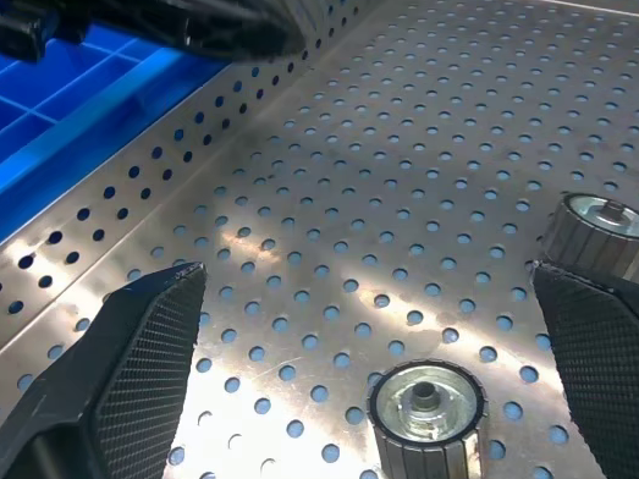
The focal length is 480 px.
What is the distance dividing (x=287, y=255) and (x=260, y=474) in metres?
0.101

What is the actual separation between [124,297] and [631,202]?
250mm

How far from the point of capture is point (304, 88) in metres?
0.330

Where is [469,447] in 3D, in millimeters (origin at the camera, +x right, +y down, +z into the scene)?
(46, 64, 149)

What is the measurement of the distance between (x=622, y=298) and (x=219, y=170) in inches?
9.60

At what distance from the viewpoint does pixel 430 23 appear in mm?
369

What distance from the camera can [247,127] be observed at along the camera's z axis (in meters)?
0.310

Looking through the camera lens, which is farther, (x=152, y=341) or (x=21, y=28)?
(x=21, y=28)

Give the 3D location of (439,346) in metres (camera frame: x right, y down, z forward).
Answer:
(0.051, 0.045, 0.207)

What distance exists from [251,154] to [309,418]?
16.3 cm

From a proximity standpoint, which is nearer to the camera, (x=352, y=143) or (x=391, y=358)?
(x=391, y=358)

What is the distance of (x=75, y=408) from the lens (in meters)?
0.057

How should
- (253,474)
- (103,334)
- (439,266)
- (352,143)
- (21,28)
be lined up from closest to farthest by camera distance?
1. (103,334)
2. (21,28)
3. (253,474)
4. (439,266)
5. (352,143)

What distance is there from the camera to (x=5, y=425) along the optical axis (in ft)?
0.183

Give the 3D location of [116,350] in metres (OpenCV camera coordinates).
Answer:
(-0.027, 0.015, 0.065)

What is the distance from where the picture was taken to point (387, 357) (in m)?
0.207

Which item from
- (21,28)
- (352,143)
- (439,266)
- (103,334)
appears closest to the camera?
(103,334)

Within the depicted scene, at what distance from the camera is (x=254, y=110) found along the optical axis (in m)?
0.311

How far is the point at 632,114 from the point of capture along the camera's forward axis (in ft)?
0.917

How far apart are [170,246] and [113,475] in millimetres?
203

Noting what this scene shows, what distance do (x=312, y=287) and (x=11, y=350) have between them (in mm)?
143

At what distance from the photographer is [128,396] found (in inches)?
2.57
